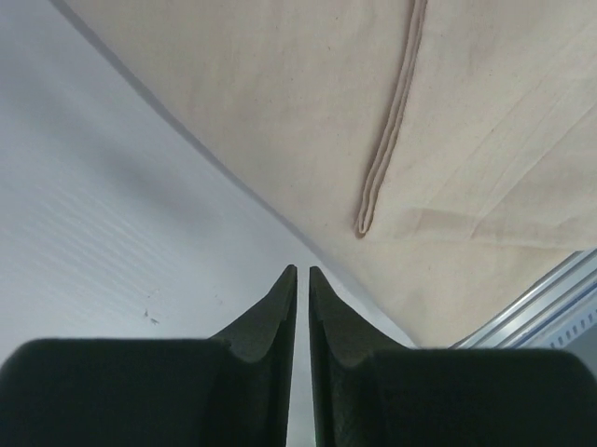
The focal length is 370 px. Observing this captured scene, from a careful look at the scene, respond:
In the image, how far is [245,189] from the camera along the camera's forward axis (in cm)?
21.7

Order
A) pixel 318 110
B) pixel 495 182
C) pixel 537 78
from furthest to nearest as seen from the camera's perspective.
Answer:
pixel 495 182 → pixel 537 78 → pixel 318 110

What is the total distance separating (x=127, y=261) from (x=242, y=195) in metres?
0.08

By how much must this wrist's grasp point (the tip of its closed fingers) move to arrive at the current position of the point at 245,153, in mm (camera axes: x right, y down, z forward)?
(-32, -62, 57)

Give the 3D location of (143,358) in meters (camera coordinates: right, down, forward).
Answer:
(-0.015, 0.012, 0.033)

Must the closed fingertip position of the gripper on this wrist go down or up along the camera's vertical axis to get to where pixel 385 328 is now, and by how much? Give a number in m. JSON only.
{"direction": "down", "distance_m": 0.069}

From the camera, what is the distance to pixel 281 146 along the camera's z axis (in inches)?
8.20

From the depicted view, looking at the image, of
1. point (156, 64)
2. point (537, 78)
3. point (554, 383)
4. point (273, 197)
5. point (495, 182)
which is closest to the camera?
point (554, 383)

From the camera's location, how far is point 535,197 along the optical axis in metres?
0.30

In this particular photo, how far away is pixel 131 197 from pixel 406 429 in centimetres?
20.1

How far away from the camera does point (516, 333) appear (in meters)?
0.39

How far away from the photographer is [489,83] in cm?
23.4

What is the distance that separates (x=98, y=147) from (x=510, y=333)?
1.356ft

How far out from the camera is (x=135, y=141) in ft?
0.61

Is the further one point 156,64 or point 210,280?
point 210,280

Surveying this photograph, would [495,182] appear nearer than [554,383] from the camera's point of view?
No

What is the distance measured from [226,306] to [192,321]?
25 mm

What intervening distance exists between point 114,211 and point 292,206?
0.336ft

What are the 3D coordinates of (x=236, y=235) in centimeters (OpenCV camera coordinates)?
(-4.3, 0.6, 22.9)

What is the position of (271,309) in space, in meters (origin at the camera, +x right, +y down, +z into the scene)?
(-0.009, 0.023, 0.099)

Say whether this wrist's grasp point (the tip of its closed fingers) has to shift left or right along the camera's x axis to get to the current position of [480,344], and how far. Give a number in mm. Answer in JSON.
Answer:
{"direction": "right", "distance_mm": 18}

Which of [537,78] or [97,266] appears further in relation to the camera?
[537,78]

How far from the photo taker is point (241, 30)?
170 millimetres

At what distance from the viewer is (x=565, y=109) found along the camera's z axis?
0.883 ft

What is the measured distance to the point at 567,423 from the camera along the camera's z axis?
29mm

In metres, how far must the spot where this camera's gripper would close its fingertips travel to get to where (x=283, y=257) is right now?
0.10

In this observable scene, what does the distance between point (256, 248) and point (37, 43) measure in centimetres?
15.0
